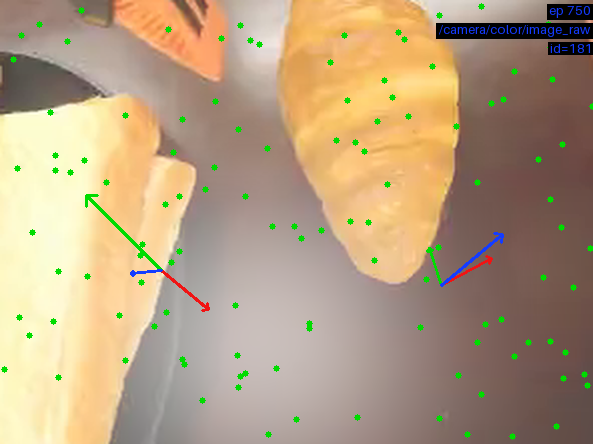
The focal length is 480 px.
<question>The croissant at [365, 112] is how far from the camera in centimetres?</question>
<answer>Looks like 15.4 cm.</answer>
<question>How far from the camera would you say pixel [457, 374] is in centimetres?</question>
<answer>16.5 cm from the camera.</answer>
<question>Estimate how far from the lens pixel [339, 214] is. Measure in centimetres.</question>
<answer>The depth is 16.2 cm.</answer>
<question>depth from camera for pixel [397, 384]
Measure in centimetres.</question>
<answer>17.1 cm, roughly.</answer>
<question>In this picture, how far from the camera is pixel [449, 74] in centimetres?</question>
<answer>The camera is 16.0 cm from pixel [449, 74].</answer>
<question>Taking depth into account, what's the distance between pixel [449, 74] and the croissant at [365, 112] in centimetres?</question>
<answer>They're about 3.6 cm apart.</answer>
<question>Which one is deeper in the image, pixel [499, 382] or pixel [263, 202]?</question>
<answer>Pixel [263, 202] sits farther back.</answer>
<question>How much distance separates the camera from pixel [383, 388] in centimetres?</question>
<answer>It's roughly 17.2 cm from the lens.</answer>
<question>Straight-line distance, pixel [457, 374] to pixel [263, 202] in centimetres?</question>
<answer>It comes to 9.9 cm.</answer>
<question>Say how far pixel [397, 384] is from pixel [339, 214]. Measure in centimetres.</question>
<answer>My estimate is 6.3 cm.</answer>
